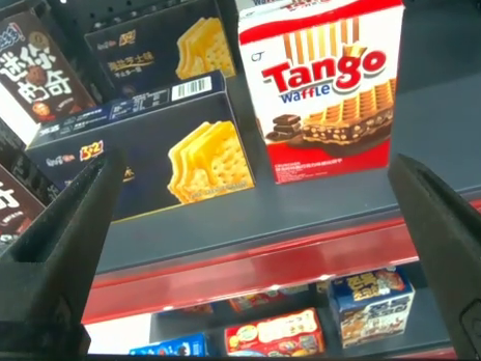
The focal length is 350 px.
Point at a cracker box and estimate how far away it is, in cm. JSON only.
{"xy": [320, 38], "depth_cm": 20.9}
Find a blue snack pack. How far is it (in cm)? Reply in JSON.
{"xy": [187, 345], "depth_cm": 55.6}
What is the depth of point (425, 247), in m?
0.104
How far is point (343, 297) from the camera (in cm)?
48.5
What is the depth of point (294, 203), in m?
0.294
